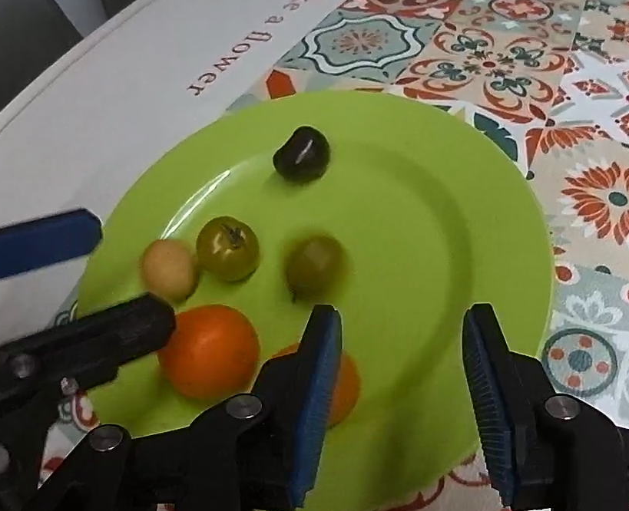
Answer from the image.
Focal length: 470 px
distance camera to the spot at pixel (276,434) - 3.2 inches.
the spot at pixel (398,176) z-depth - 9.1 inches.
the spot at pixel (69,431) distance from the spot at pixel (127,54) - 14.1 inches.
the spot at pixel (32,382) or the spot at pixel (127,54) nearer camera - The spot at pixel (32,382).
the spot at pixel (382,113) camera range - 9.7 inches.
